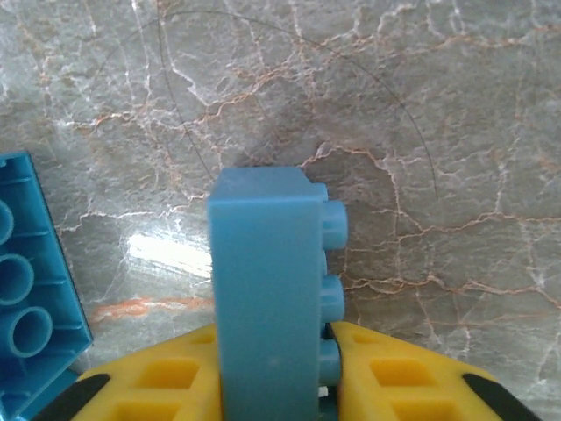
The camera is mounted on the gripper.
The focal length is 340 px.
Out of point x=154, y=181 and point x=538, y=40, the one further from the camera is point x=154, y=181.
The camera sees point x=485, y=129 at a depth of 7.8 cm.
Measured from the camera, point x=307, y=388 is 6.7 cm away.
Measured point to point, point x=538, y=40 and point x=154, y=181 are 9.6 cm apart.
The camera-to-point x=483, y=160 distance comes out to 8.0 cm.
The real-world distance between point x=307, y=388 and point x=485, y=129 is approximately 6.8 cm.
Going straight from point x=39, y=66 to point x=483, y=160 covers 11.4 cm.
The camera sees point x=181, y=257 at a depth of 9.9 cm.
